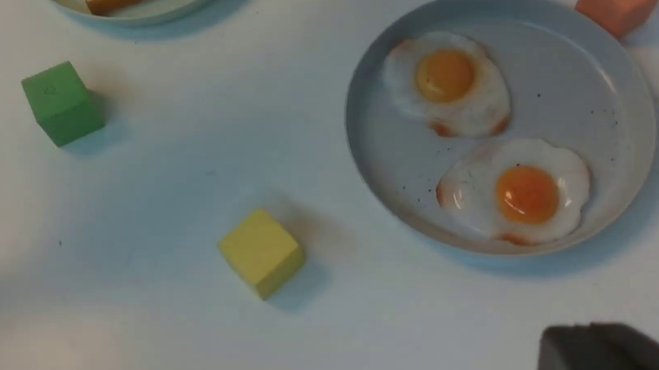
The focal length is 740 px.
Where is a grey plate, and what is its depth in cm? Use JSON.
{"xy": [581, 97], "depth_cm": 50.9}
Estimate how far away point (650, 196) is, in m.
0.483
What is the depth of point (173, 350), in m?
0.462
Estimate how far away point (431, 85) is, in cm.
50.4
